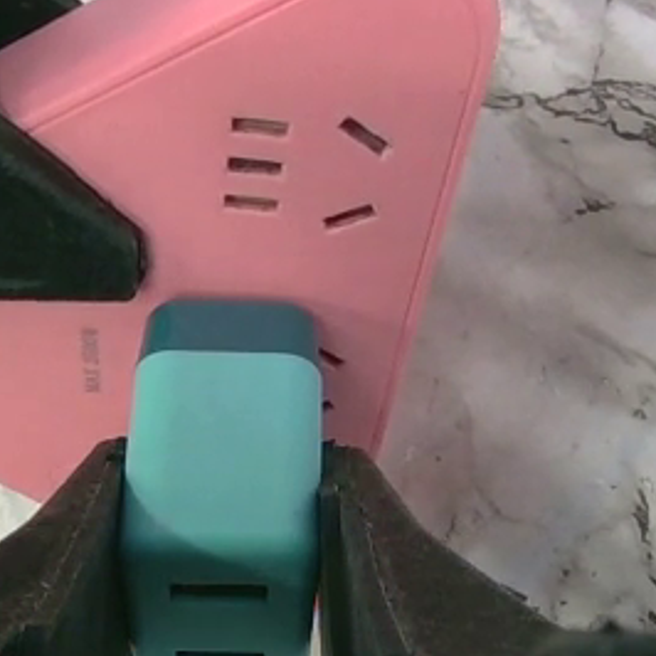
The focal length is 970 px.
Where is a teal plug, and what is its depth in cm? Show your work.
Position in the image: (228, 403)
Edge pixels: (126, 490), (315, 499)
Size in pixels = sqrt((315 - 126)^2 + (499 - 490)^2) = 189 px
Physical size ≈ 2.4 cm
Distance = focal length * physical size / size in pixels = 970 * 2.4 / 189 = 12.3 cm
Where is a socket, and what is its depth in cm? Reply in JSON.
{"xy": [270, 99], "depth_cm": 12.5}
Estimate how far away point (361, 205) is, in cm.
13.6
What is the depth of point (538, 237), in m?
0.208
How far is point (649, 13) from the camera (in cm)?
19.9
